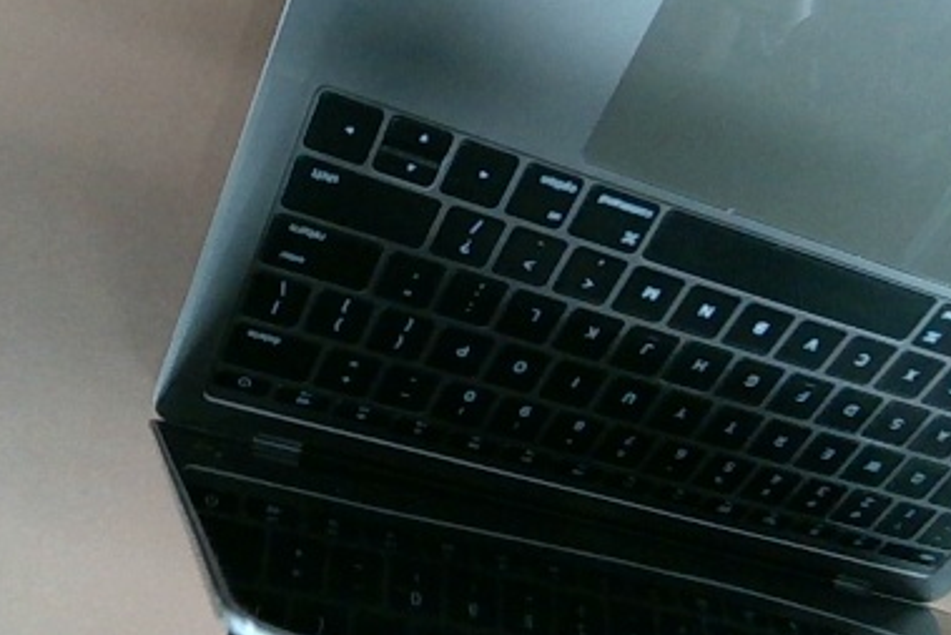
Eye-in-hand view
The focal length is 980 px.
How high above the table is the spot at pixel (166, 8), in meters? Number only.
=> 0.000
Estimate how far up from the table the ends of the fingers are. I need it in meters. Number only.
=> 0.126
